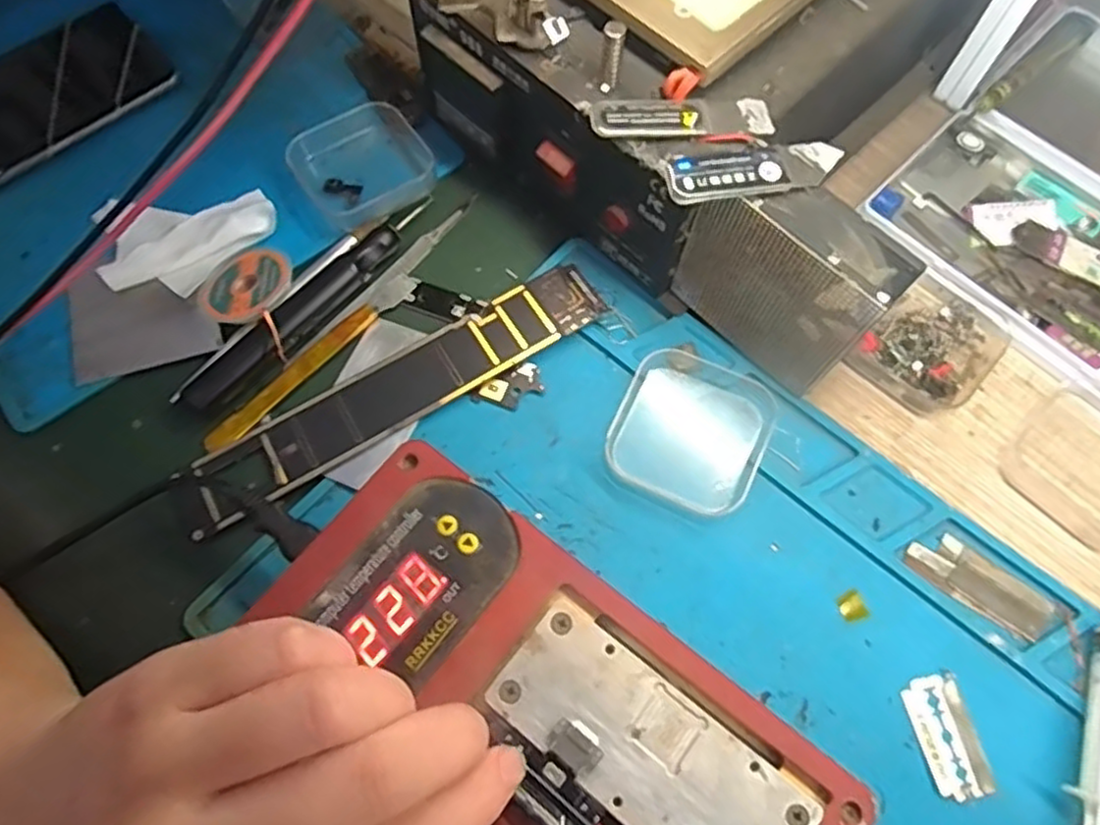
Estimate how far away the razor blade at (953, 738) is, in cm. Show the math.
Endpoints: (921, 676), (972, 801)
Real size ≈ 5.1 cm
Apparent size = √((972 - 921)² + (801 - 676)²) = 135 px
Focal length ≈ 700 px
Depth = focal length × real size / apparent size = 700 × 5.1 / 135 = 26.4 cm
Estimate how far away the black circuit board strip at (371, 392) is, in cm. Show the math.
Endpoints: (188, 507), (589, 283)
Real size ≈ 20.9 cm
Apparent size = √((589 - 188)² + (507 - 283)²) = 459 px
Depth = focal length × real size / apparent size = 700 × 20.9 / 459 = 31.9 cm
